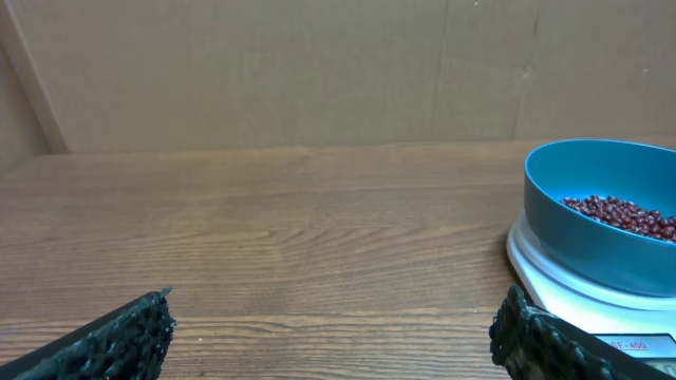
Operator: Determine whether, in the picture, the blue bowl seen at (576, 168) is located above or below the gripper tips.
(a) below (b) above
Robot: (b) above
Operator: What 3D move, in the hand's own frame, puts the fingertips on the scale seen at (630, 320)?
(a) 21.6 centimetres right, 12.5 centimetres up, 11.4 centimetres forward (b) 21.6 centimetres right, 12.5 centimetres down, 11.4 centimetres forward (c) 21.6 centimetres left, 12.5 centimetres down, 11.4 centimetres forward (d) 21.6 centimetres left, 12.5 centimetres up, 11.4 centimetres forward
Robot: (b) 21.6 centimetres right, 12.5 centimetres down, 11.4 centimetres forward
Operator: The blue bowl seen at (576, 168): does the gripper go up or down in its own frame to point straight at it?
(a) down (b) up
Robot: (a) down
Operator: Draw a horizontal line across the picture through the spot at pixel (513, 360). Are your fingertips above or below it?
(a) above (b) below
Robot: (a) above
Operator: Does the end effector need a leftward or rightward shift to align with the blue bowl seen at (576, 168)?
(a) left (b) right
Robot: (b) right
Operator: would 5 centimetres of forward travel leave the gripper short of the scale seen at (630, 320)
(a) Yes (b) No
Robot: (a) Yes
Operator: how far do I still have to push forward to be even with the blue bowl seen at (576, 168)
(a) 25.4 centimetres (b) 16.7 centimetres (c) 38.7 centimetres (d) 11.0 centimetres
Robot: (a) 25.4 centimetres
